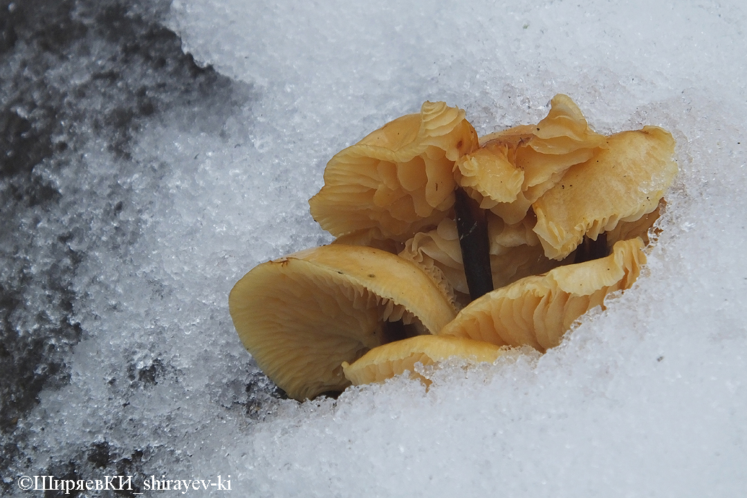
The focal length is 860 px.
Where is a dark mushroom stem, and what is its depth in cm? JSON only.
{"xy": [474, 243], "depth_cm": 16.9}
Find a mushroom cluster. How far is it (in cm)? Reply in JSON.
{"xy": [453, 247], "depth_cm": 17.2}
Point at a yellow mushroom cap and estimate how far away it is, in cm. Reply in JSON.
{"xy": [329, 311], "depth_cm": 17.6}
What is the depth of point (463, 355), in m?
0.146
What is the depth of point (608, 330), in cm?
14.4
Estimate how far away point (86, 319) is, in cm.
18.8
